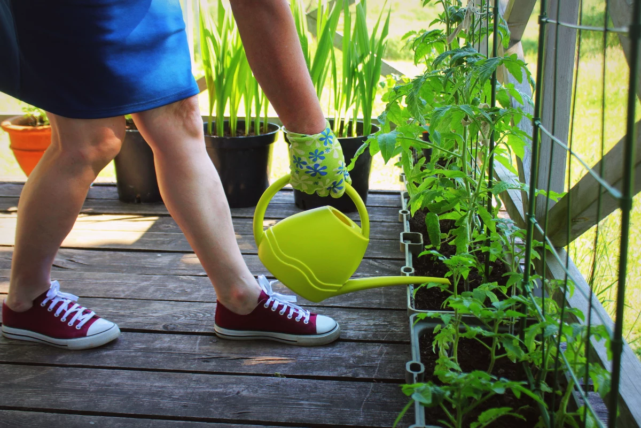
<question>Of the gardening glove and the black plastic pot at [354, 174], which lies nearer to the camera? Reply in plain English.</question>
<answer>The gardening glove is nearer.</answer>
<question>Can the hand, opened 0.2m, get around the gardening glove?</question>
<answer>Yes.</answer>
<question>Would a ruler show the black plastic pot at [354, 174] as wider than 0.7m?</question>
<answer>No.</answer>
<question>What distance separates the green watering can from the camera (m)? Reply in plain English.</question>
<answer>Estimated at 1.61m.</answer>
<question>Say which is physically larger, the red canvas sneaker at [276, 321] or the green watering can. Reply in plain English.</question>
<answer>Going with the green watering can.</answer>
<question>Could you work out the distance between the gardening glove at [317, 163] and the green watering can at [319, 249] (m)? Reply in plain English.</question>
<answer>I'd say 0.17m.</answer>
